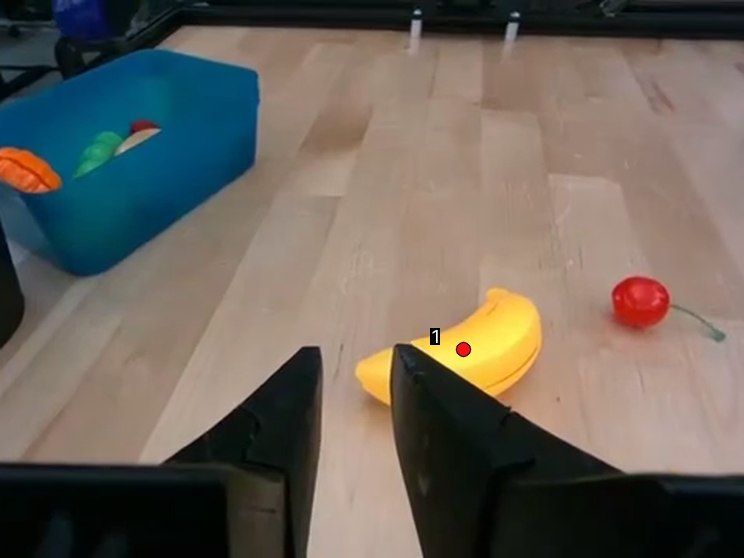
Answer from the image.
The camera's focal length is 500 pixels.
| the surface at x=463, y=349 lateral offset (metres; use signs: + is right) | 0.057 |
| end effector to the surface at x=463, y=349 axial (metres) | 0.094 |
